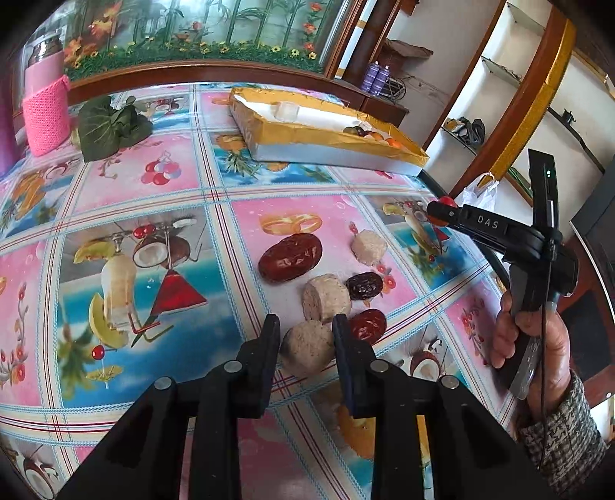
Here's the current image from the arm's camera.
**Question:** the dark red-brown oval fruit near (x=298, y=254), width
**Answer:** That'd be about 25 millimeters.

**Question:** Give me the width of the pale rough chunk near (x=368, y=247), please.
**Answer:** That'd be about 27 millimeters.

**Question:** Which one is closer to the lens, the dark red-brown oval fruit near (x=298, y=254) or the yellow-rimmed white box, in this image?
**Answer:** The dark red-brown oval fruit is nearer.

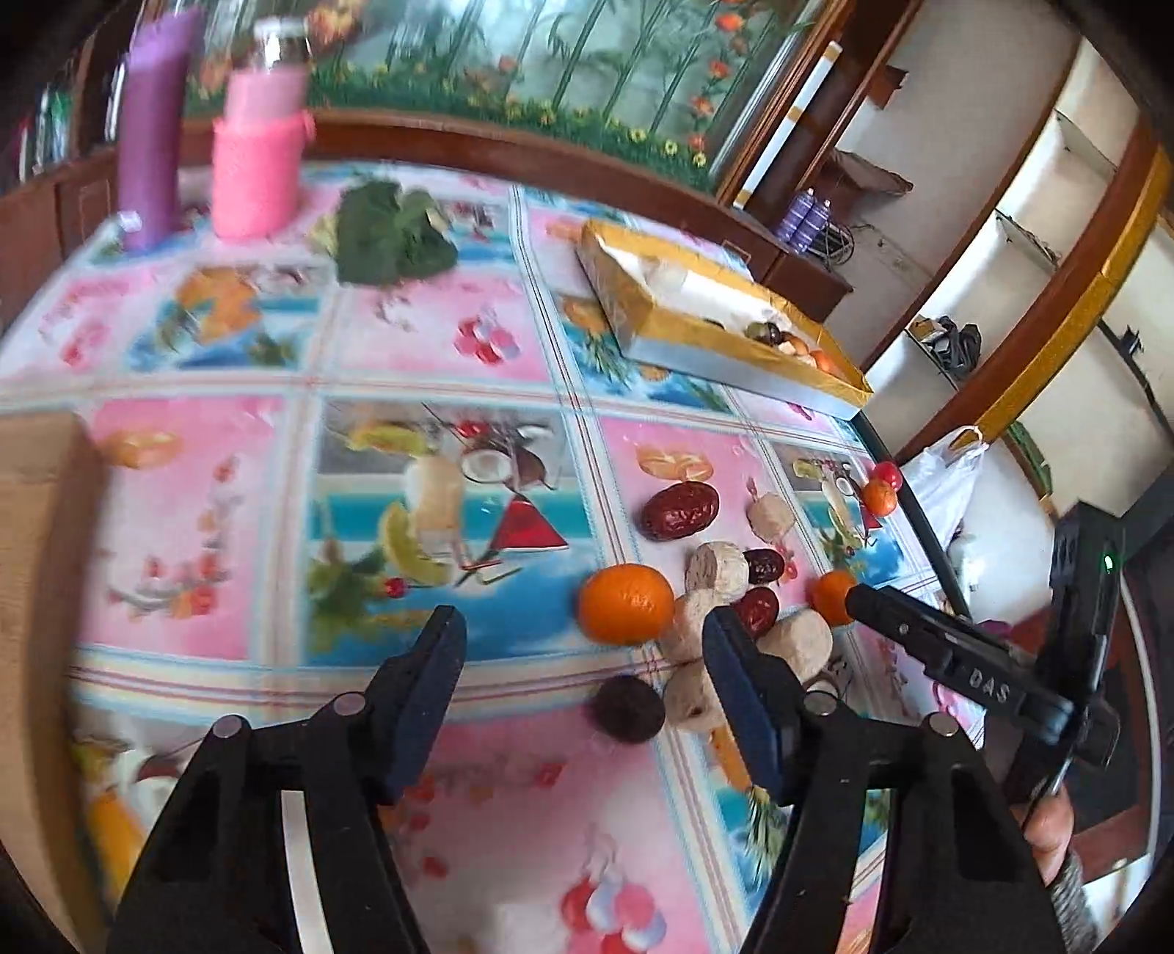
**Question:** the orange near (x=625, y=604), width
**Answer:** That'd be about 36 millimeters.

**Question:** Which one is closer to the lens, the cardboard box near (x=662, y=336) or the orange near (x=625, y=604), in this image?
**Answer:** The orange is nearer.

